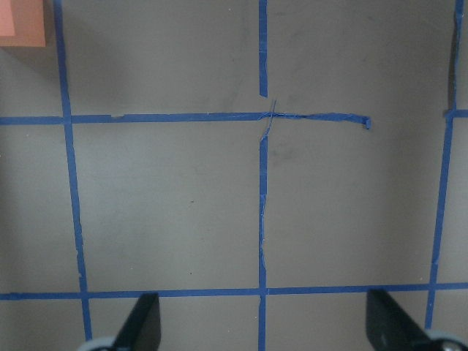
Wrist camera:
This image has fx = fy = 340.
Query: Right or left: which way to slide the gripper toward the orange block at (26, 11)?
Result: Left.
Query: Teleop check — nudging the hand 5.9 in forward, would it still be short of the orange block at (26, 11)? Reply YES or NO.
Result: YES.
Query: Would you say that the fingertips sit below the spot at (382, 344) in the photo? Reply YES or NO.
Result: NO.
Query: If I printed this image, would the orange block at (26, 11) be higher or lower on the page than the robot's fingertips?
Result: Higher.
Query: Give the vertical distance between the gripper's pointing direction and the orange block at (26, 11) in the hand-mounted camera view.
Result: Up 8.5 in.
